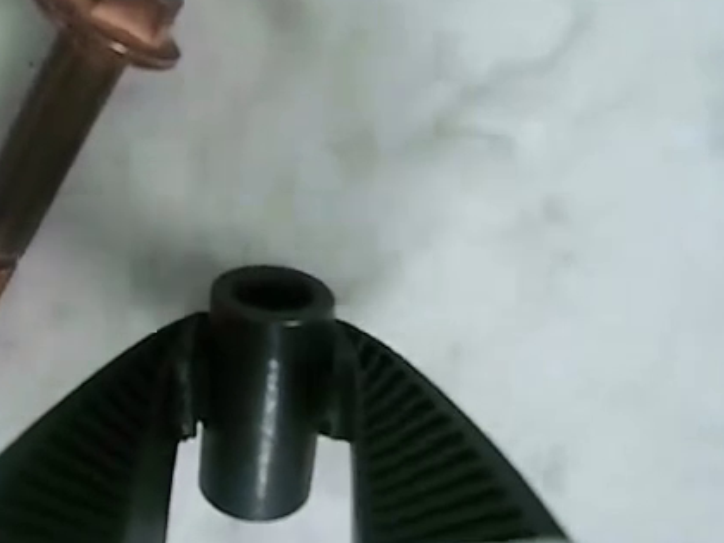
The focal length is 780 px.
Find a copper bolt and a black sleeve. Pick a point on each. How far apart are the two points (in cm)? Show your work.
Copper bolt: pixel (45, 154), depth: about 10.9 cm
Black sleeve: pixel (268, 404), depth: about 11.8 cm
Gap in the image plane: about 4.8 cm
Depth gap = 11.8 - 10.9 = 0.9 cm
Straight-line distance = sqrt(gap in the image plane^2 + depth gap^2) = sqrt(4.8^2 + 0.9^2) = 4.9 cm
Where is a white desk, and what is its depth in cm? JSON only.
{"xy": [578, 68], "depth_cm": 11.2}
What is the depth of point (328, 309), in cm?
12.0
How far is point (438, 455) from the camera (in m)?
0.096
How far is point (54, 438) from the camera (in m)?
0.099
